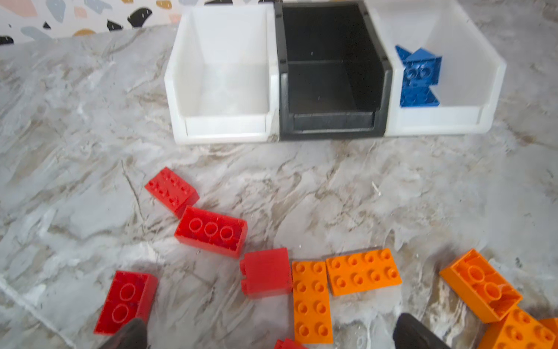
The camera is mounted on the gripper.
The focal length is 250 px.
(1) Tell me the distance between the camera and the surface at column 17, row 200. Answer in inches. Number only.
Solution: 10.7
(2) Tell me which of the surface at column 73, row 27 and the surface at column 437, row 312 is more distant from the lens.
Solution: surface at column 73, row 27
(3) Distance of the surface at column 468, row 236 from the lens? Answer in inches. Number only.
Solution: 10.3
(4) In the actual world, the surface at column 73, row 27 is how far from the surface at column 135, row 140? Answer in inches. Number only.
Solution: 12.3
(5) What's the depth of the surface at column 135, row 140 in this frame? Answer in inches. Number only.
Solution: 12.7
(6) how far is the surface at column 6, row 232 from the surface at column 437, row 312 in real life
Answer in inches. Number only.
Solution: 17.3
